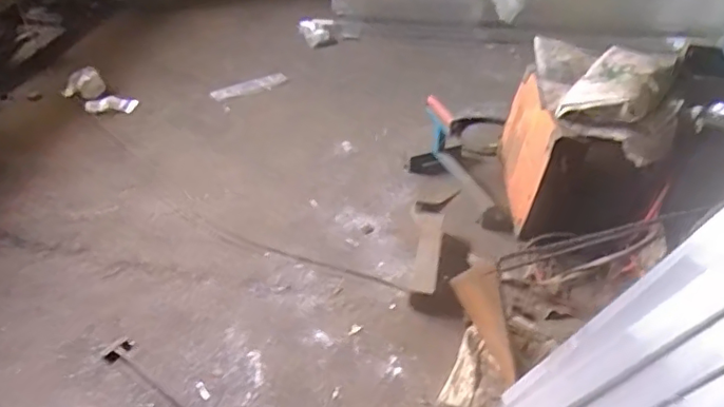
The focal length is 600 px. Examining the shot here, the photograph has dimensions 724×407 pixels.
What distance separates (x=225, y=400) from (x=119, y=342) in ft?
1.25

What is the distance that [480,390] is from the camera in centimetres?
164.0

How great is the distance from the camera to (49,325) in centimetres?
176.3

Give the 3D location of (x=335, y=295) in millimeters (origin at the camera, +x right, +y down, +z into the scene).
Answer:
(-87, 297, 1918)

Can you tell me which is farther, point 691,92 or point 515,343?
point 691,92

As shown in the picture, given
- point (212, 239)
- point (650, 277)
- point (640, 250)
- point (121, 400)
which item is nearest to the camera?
point (650, 277)

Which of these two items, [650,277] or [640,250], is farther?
[640,250]

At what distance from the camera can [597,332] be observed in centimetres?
127.6

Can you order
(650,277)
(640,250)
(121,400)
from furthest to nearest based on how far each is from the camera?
(640,250), (121,400), (650,277)

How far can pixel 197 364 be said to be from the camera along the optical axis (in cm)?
170.9

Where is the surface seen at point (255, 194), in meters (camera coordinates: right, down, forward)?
(-0.401, -0.033, 2.266)

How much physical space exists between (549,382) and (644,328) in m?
0.32

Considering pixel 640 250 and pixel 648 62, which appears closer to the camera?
pixel 640 250

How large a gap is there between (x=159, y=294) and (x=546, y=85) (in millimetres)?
1428

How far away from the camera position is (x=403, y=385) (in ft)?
5.41

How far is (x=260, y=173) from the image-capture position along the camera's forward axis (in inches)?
93.52

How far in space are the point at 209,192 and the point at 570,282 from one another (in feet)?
4.29

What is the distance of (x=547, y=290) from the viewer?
1.95m

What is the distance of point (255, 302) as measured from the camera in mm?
1875

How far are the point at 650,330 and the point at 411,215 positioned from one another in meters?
1.17

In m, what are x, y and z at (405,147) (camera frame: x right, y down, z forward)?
(0.172, -0.222, 2.393)

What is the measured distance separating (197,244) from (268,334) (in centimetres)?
44.6

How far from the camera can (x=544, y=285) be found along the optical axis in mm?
1955
